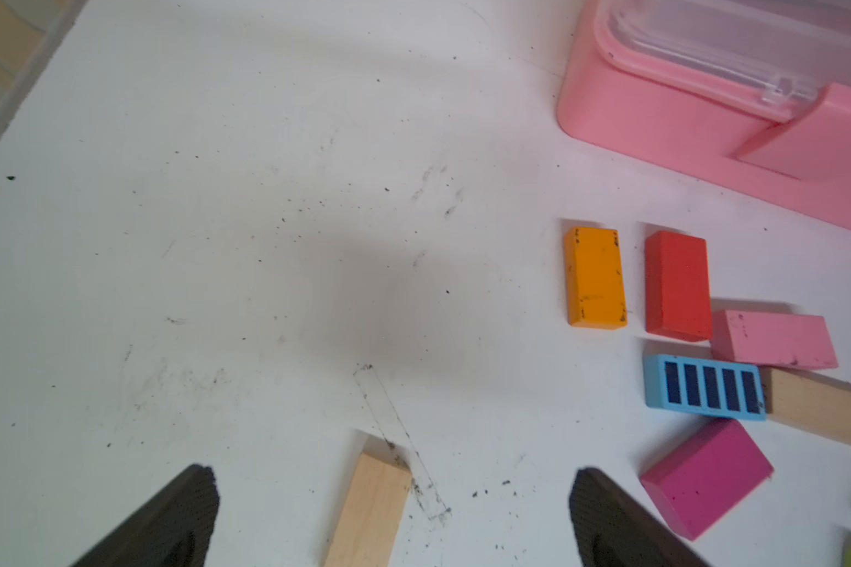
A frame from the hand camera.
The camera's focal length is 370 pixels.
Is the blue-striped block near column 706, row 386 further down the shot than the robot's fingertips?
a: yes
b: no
b: no
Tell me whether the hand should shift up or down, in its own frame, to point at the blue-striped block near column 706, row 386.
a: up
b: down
b: down
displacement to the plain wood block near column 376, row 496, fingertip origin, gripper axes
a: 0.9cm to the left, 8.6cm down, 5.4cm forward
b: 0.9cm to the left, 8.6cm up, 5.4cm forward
a: 0.9cm to the left, 8.6cm down, 5.4cm forward
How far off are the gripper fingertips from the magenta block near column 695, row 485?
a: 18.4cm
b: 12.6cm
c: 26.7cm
a: 18.4cm
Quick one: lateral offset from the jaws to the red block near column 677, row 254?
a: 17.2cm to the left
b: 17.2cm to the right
b: 17.2cm to the right
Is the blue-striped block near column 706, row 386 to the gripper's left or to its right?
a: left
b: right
b: right
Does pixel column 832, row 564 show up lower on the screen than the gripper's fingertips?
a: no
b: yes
b: yes
